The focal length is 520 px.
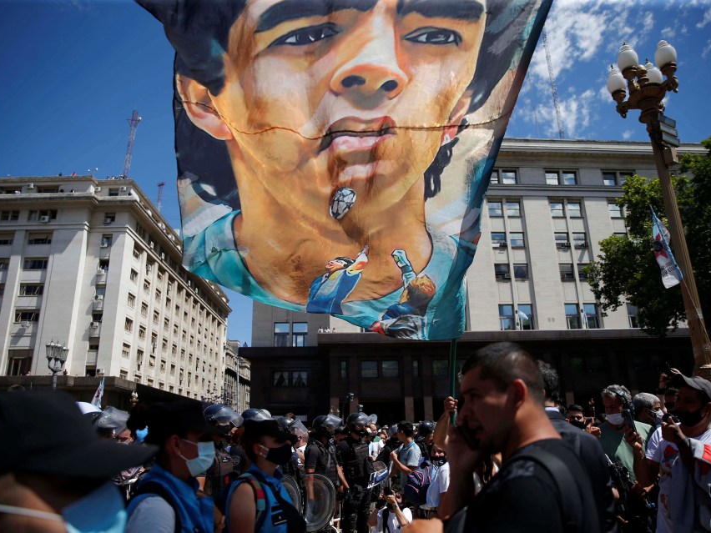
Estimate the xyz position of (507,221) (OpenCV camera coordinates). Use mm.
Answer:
(12815, -3791, 43717)

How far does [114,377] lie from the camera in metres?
47.1

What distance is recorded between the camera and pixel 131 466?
1.40m

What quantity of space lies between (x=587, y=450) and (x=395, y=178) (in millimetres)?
3762

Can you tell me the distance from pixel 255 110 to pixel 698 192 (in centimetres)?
2573

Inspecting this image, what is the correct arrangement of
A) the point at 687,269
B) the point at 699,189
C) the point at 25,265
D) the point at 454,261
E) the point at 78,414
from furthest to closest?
the point at 25,265 → the point at 699,189 → the point at 687,269 → the point at 454,261 → the point at 78,414

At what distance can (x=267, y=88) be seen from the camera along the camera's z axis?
5.76 m

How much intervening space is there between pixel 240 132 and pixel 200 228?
1.16 m

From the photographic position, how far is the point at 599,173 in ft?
148

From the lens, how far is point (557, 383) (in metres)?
4.12

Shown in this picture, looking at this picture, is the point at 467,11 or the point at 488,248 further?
the point at 488,248

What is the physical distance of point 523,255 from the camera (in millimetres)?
42948

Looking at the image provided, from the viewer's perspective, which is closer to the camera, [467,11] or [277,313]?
[467,11]

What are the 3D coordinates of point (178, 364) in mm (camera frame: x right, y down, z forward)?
(-22269, 12371, 66030)

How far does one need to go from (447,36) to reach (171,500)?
5017 millimetres

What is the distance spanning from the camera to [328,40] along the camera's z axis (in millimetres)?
5740

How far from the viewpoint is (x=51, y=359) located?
937 inches

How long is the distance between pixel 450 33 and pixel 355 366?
34.2m

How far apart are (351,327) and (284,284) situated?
36.9 m

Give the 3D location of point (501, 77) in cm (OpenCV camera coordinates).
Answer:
(152, -196, 542)

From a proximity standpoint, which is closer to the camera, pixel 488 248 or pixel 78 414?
pixel 78 414

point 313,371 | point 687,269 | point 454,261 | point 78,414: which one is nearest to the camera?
point 78,414

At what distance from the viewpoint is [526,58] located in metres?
5.31
